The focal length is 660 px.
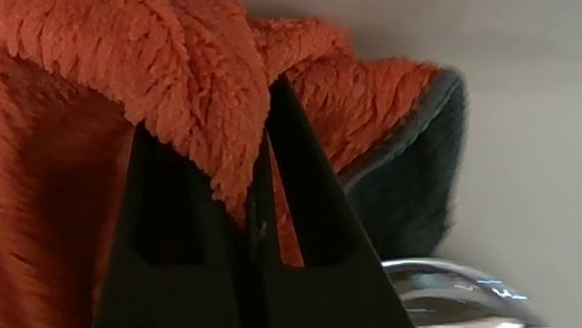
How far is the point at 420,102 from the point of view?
14.3cm

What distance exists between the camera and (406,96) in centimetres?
14.2

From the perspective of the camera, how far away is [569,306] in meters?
0.190

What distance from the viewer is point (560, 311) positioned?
19.0 cm

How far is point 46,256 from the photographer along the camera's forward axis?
126 mm

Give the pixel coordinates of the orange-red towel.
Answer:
[53,128]

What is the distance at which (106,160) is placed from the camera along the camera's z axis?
0.130 metres
